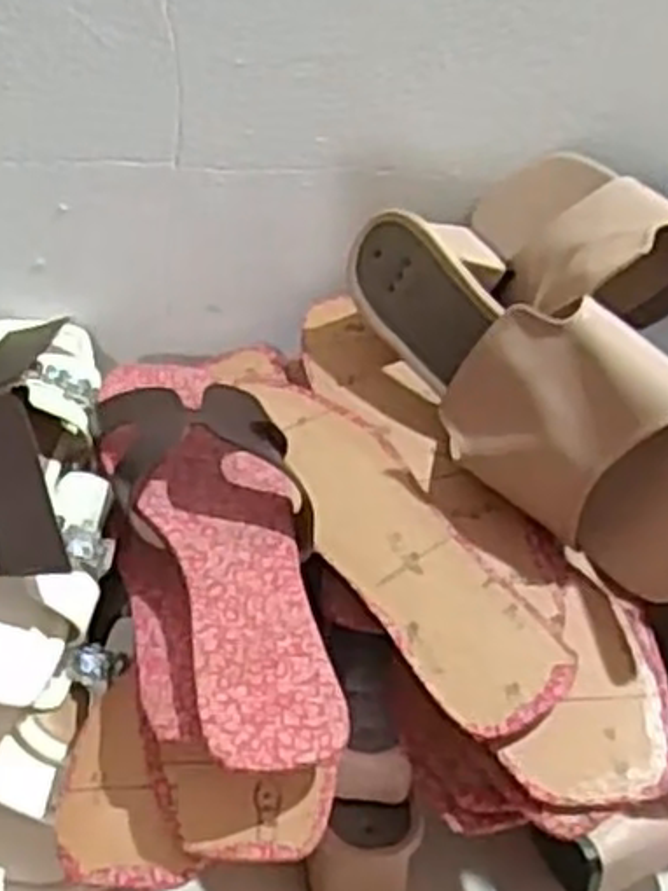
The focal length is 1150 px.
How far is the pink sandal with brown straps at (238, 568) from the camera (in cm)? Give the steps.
Opposite edges: (187, 367), (254, 772)
True size ≈ 18.4 cm
Size in pixels = sqrt((254 - 187)^2 + (772 - 367)^2) = 411 px
Distance from the camera = focal length * true size / size in pixels = 1150 * 18.4 / 411 = 51.5 cm
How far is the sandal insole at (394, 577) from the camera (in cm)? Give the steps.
Opposite edges: (244, 382), (537, 716)
True size ≈ 20.7 cm
Size in pixels = sqrt((537 - 244)^2 + (716 - 382)^2) = 444 px
Distance from the camera = focal length * true size / size in pixels = 1150 * 20.7 / 444 = 53.6 cm
